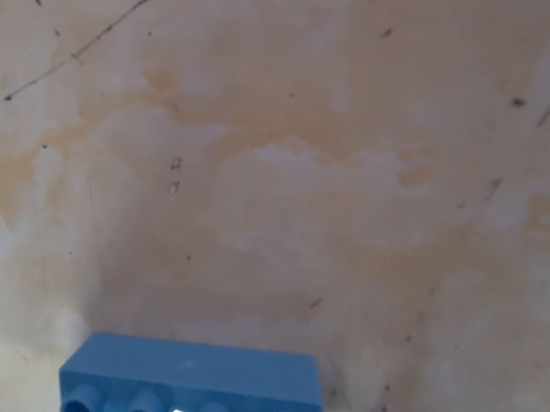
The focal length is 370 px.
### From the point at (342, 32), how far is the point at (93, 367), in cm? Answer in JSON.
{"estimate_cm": 9.5}

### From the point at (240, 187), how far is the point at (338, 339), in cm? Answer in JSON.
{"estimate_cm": 4.5}

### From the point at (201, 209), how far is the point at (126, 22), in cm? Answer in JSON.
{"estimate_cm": 4.7}

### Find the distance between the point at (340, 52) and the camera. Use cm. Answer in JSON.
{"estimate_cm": 9.1}

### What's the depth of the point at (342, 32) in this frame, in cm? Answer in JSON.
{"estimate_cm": 9.1}

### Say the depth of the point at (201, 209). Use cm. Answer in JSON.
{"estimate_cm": 9.5}

